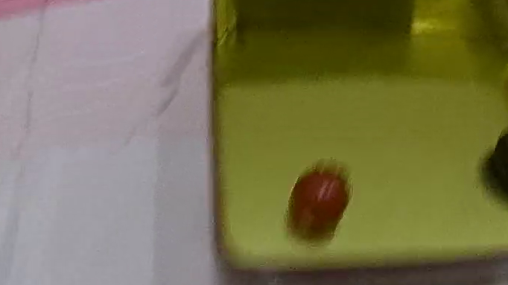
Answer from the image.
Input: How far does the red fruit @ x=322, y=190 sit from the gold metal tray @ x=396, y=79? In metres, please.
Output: Around 0.112 metres.
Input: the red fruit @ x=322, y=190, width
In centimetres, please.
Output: It measures about 2.6 centimetres.
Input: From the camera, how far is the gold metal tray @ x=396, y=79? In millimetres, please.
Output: I'd say 268 millimetres.
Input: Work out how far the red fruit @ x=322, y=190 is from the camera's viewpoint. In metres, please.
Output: It's about 0.207 metres away.
